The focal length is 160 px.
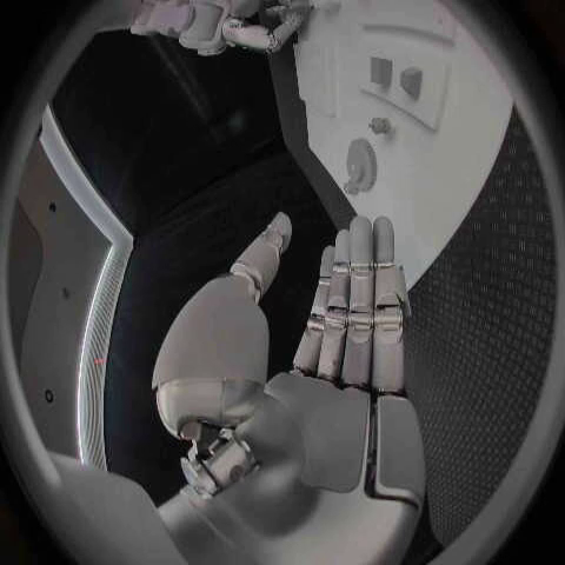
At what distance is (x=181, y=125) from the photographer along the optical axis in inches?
27.89

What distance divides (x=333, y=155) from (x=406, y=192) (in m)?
0.19

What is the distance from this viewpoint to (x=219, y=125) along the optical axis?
2.752 feet

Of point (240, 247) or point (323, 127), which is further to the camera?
point (240, 247)

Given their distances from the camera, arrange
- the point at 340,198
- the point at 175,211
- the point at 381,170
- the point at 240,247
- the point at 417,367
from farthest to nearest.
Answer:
the point at 175,211 > the point at 240,247 > the point at 340,198 > the point at 417,367 > the point at 381,170

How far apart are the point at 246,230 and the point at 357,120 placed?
2.866 feet

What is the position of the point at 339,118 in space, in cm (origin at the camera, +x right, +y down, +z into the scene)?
(9.0, -21.7, 20.3)

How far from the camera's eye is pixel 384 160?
0.15 metres

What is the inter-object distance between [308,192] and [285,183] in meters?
0.19

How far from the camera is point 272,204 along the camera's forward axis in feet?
3.35

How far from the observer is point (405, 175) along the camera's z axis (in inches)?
5.16

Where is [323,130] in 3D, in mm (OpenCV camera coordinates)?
(79, -255, 273)

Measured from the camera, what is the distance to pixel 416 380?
0.677 ft

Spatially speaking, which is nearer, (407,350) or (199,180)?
(407,350)

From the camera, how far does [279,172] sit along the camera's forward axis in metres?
1.13

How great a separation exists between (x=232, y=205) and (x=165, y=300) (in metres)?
0.69

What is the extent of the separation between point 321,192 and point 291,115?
0.778ft

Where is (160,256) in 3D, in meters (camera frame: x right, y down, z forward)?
(-0.959, -0.169, 1.023)

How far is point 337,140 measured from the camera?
24.1 cm

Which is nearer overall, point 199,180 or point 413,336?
point 413,336

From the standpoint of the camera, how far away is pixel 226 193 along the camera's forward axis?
1123 mm

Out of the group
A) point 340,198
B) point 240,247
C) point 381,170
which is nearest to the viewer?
point 381,170

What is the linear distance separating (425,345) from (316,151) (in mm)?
406
